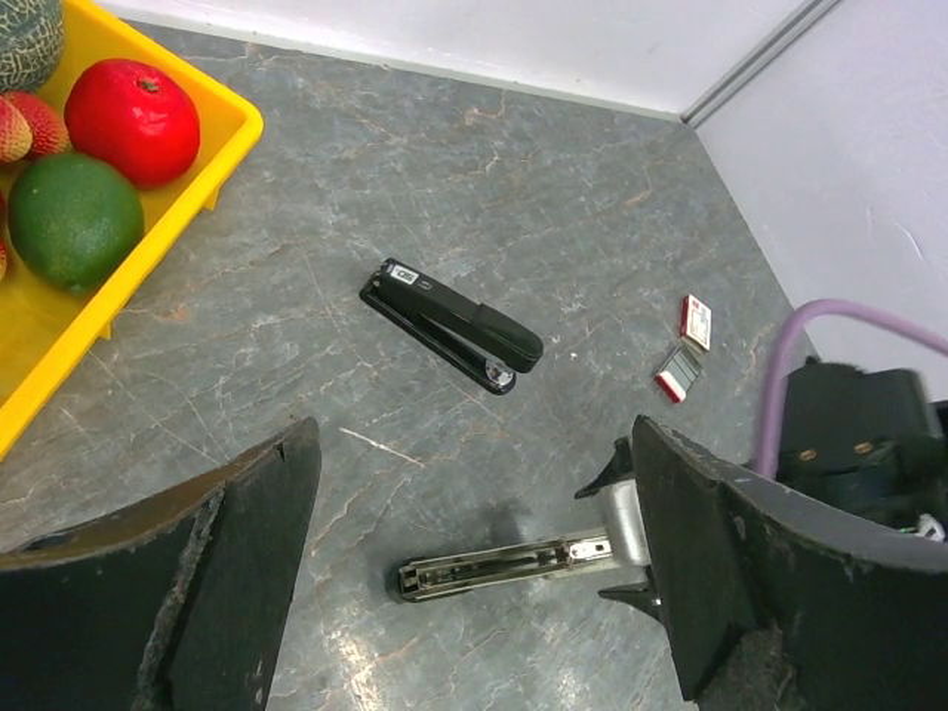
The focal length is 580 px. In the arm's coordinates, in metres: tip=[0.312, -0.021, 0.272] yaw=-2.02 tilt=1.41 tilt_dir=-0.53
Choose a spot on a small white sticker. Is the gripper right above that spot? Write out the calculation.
Small white sticker: at (400, 273)
Going straight down, the gripper lands at: (266, 581)
Error right in the picture ≈ 0.054 m
Error up in the picture ≈ 0.226 m
Picture right, in the arm's axes = (cos(yaw), sin(yaw)) = (cos(-2.02), sin(-2.02)) = (-0.434, -0.901)
Picture up, in the arm's axes = (-sin(yaw), cos(yaw)) = (0.901, -0.434)
Move = error right × picture right + error up × picture up = 0.054 × (-0.434, -0.901) + 0.226 × (0.901, -0.434) = (0.180, -0.147) m
Goal = tip + move = (0.312, -0.021) + (0.180, -0.147) = (0.492, -0.168) m
Length of the move = √(0.180² + (-0.147)²) = 0.232 m
Lined up (within 0.02 m)? 0.232 ≥ 0.02, so no
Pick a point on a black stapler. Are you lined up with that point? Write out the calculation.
Black stapler: at (452, 325)
Going straight down, the gripper lands at: (266, 581)
Error right in the picture ≈ 0.103 m
Error up in the picture ≈ 0.196 m
Picture right, in the arm's axes = (cos(yaw), sin(yaw)) = (cos(-2.02), sin(-2.02)) = (-0.434, -0.901)
Picture up, in the arm's axes = (-sin(yaw), cos(yaw)) = (0.901, -0.434)
Move = error right × picture right + error up × picture up = 0.103 × (-0.434, -0.901) + 0.196 × (0.901, -0.434) = (0.132, -0.178) m
Goal = tip + move = (0.312, -0.021) + (0.132, -0.178) = (0.444, -0.199) m
Length of the move = √(0.132² + (-0.178)²) = 0.222 m
Lined up (within 0.02 m)? 0.222 ≥ 0.02, so no
